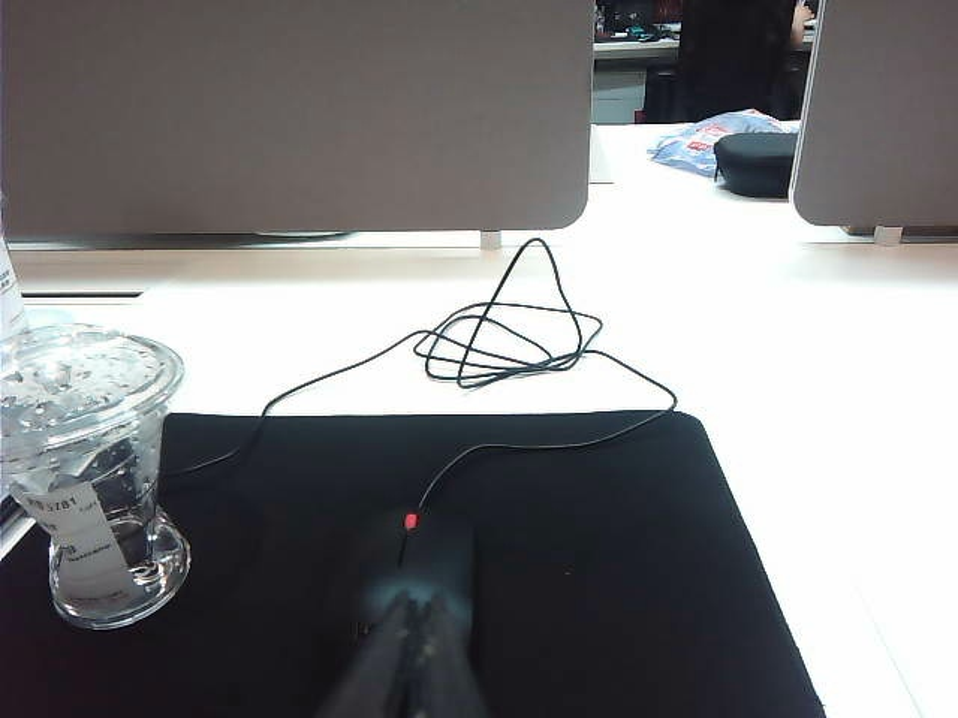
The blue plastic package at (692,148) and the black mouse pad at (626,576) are 0.870 m apart.
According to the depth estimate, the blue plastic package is 1.032 m from the camera.
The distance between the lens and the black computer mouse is 0.284 m.
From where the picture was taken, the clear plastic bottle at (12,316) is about 0.533 m away.
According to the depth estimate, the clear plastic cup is 0.250 m from the camera.
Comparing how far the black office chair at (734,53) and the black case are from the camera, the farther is the black office chair.
